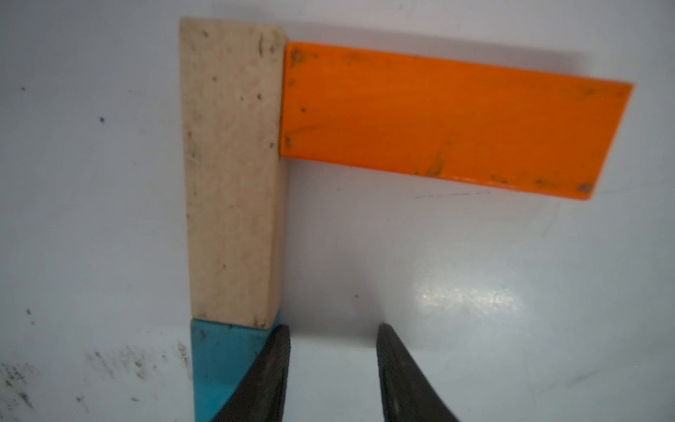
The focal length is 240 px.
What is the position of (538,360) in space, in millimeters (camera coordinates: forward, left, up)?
(93, -81, -57)

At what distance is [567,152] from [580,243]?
1.50 inches

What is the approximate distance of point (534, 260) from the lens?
0.08 m

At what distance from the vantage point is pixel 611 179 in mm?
76

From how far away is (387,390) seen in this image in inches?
3.24

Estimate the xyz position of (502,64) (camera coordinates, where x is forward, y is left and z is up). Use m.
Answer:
(0.071, -0.051, 0.040)

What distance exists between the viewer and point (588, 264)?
83 millimetres

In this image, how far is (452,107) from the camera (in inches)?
2.47

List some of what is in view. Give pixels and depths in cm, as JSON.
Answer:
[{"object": "orange block", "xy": [452, 121], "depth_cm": 6.4}, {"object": "teal block", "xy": [218, 361], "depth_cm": 8.8}, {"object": "pale block", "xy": [232, 172], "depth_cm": 7.1}]

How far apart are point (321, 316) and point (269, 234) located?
0.04m

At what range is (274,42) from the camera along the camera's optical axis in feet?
0.20

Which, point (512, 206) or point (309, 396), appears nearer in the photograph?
point (512, 206)

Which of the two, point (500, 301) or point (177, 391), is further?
point (177, 391)

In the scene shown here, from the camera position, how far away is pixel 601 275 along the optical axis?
83mm

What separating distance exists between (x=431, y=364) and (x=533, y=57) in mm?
108

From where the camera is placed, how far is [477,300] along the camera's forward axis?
89mm

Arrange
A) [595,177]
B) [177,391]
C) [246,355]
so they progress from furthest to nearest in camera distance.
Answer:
[177,391], [246,355], [595,177]

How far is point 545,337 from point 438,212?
64mm
